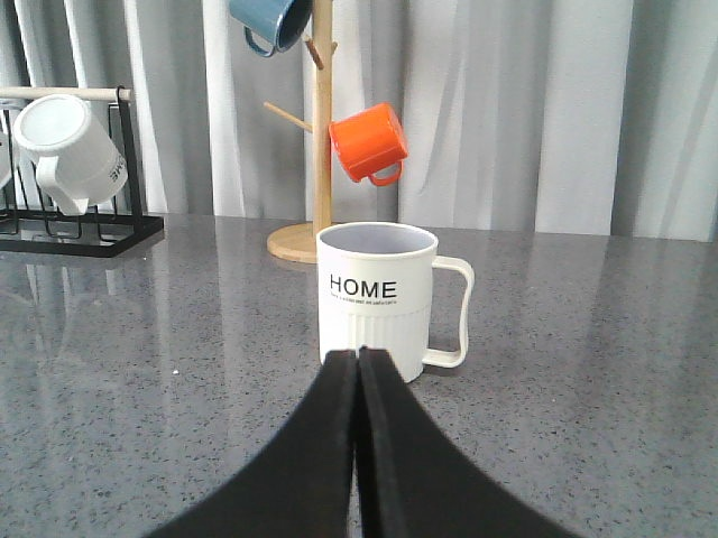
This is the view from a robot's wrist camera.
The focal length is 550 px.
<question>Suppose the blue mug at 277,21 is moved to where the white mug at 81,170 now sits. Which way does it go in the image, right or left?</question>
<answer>left</answer>
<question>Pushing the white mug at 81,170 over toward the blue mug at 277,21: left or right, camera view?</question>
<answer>right</answer>
